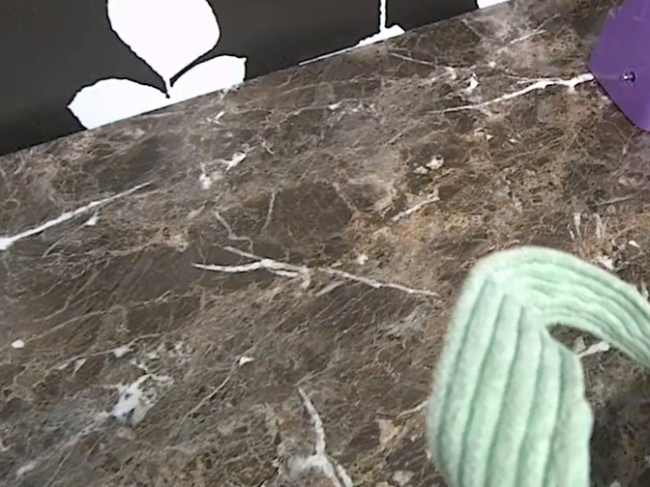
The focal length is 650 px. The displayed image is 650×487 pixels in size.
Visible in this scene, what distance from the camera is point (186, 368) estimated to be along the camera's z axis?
459 mm

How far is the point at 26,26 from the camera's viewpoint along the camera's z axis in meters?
0.556

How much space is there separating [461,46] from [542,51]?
8.3 cm

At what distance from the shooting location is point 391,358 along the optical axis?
17.38 inches

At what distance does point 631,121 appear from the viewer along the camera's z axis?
0.553 meters

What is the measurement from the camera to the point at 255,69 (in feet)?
2.124

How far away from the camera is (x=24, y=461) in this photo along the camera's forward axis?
0.439 meters

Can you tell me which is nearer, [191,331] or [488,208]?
[191,331]

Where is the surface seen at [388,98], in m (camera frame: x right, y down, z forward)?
(0.059, -0.126, 0.603)

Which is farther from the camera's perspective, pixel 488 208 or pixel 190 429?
pixel 488 208

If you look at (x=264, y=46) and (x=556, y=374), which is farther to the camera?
(x=264, y=46)

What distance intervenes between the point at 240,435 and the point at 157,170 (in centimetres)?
22.8

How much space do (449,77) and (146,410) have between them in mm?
363

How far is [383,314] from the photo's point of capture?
0.463 metres

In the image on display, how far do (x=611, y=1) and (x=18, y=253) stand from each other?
59.8 centimetres

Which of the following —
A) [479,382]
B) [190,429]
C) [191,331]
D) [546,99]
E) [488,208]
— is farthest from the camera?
[546,99]

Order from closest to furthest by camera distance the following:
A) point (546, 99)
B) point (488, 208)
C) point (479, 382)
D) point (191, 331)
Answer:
point (479, 382) < point (191, 331) < point (488, 208) < point (546, 99)

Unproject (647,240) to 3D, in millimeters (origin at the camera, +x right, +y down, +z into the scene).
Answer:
(250, -1, 469)

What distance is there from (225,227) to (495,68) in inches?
11.38

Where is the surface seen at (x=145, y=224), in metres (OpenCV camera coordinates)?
(-0.118, -0.015, 0.537)

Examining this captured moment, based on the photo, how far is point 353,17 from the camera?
650 millimetres

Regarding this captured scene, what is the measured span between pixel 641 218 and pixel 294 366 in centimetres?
28.3

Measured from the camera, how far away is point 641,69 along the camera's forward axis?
521 millimetres
